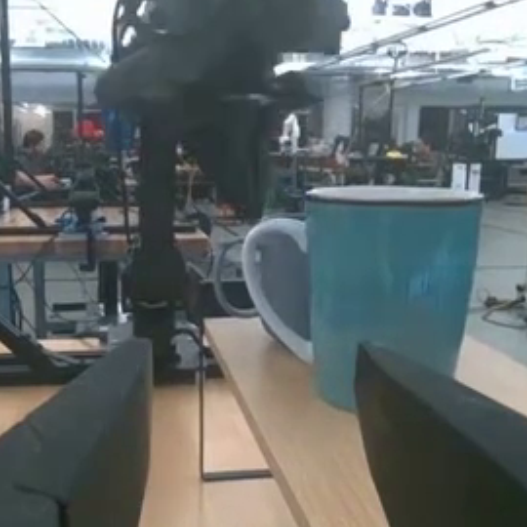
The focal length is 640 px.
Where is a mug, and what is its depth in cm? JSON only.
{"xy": [385, 237], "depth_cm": 31.3}
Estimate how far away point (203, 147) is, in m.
0.418
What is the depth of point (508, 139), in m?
5.530
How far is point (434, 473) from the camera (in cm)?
7.7
